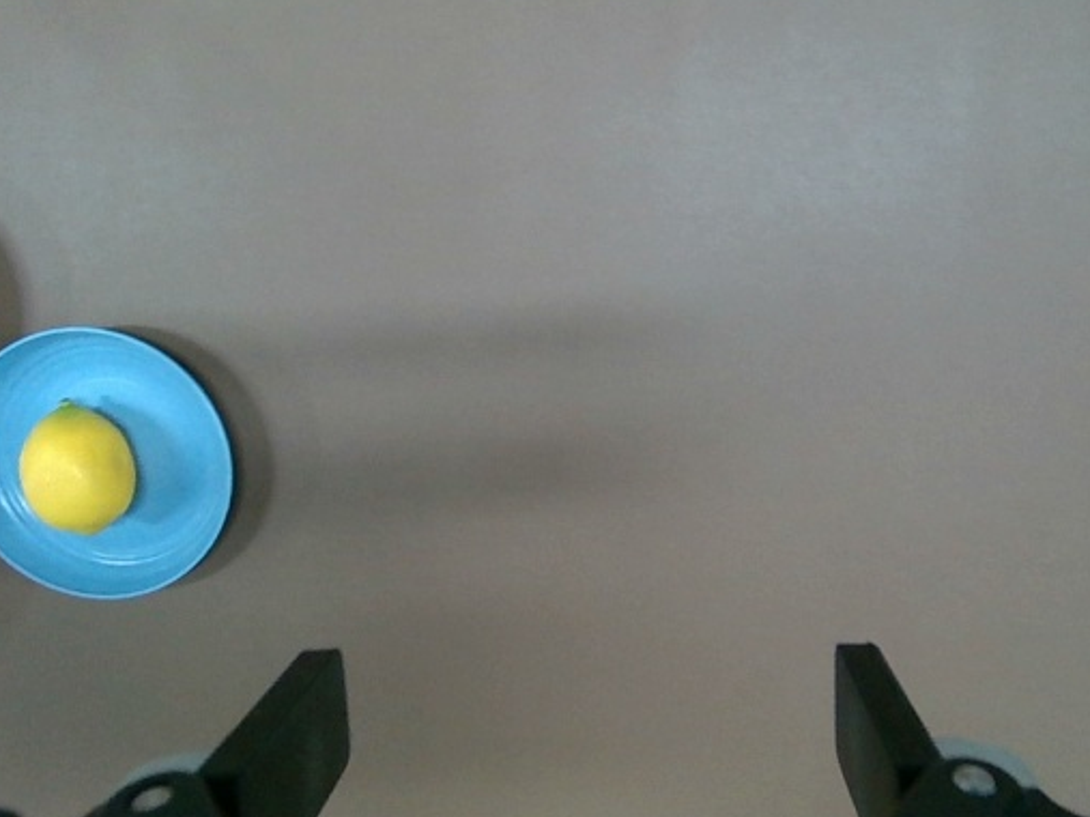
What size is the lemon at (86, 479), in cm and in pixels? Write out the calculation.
Actual size ≈ 7.9 cm
Edges: (34, 427), (121, 514)
Size in pixels = √((121 - 34)² + (514 - 427)²) = 123 px
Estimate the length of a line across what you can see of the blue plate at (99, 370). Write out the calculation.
Actual size ≈ 19.5 cm
Edges: (94, 330), (94, 596)
Size in pixels = 596 - 330 = 266 px
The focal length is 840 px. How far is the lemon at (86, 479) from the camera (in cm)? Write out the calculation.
Distance from the camera = focal length · actual size / size in pixels = 840 · 7.9 / 123 = 54.0 cm
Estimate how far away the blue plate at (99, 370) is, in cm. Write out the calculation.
Distance from the camera = focal length · actual size / size in pixels = 840 · 19.5 / 266 = 61.6 cm
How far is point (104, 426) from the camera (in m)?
0.566
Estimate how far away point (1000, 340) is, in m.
0.577
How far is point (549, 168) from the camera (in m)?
0.568
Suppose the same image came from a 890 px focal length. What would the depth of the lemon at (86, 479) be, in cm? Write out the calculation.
Distance from the camera = focal length · actual size / size in pixels = 890 · 7.9 / 123 = 57.2 cm
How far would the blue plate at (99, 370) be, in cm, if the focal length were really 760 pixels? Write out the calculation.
Distance from the camera = focal length · actual size / size in pixels = 760 · 19.5 / 266 = 55.7 cm
